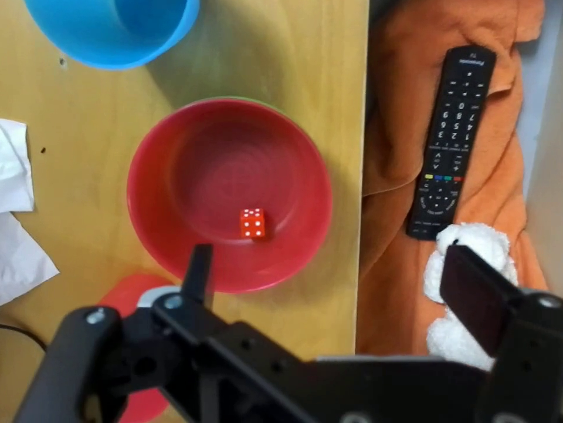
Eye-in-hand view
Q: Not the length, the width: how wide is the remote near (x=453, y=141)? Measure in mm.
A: 52 millimetres
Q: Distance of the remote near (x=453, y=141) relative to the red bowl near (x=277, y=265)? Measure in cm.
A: 29.9 centimetres
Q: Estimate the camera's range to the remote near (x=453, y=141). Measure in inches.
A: 18.3 inches
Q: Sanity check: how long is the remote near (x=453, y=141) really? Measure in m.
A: 0.213 metres
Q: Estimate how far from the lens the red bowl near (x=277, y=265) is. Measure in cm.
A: 27.6 centimetres
